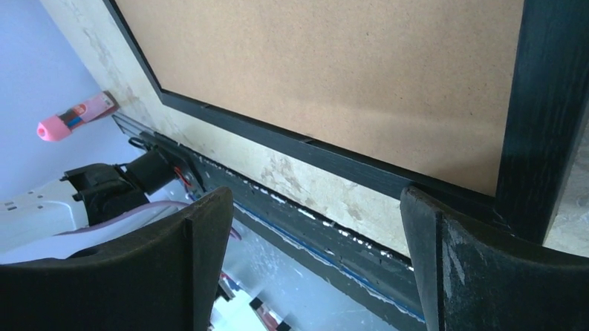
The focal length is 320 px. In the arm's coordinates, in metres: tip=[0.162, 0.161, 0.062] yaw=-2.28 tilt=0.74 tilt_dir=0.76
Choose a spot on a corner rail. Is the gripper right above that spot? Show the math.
Corner rail: at (564, 87)
Spot straight below the gripper: (377, 138)
Offset right in the picture ≈ 0.061 m
Offset up in the picture ≈ 0.064 m
Picture right, in the arm's axes = (cos(yaw), sin(yaw)) = (cos(-2.28), sin(-2.28)) = (-0.651, -0.759)
Picture up, in the arm's axes = (-sin(yaw), cos(yaw)) = (0.759, -0.651)
Move = offset right × picture right + offset up × picture up = 0.061 × (-0.651, -0.759) + 0.064 × (0.759, -0.651) = (0.009, -0.088) m
New position = tip + move = (0.162, 0.161) + (0.009, -0.088) = (0.171, 0.073) m
Length of the move = √(0.009² + (-0.088)²) = 0.088 m
Lined up (within 0.02 m)? 0.088 ≥ 0.02, so no
